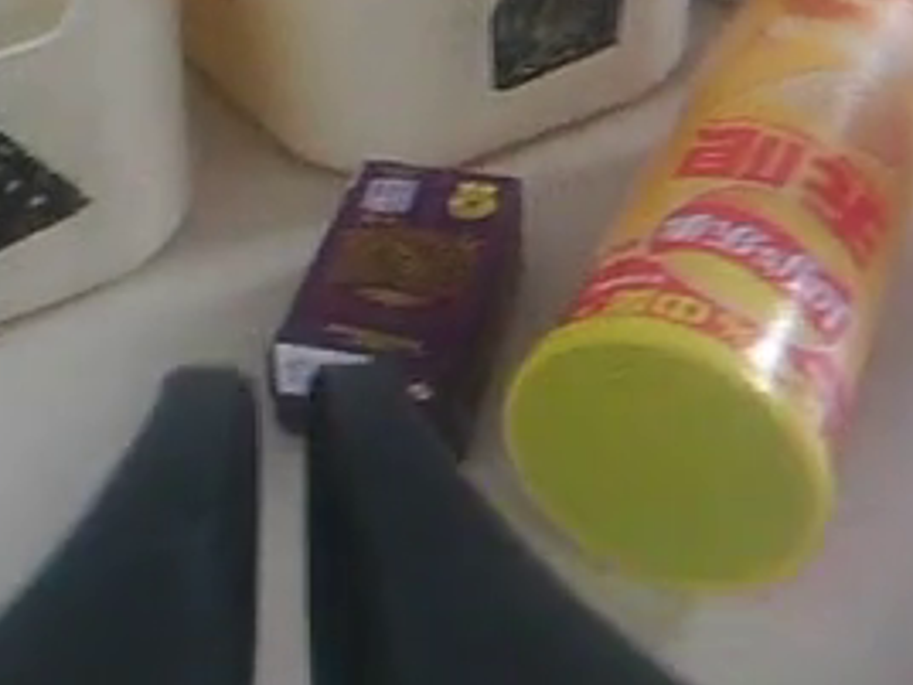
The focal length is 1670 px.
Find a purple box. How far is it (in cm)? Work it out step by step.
Location: (400, 291)
Endpoints: (307, 273), (501, 338)
Apparent size = sqrt((501 - 307)**2 + (338 - 273)**2) = 205 px
Physical size ~ 5.3 cm
Depth = focal length * physical size / apparent size = 1670 * 5.3 / 205 = 43.2 cm
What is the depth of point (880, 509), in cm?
39.9
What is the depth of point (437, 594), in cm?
8.1
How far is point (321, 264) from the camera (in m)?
0.45
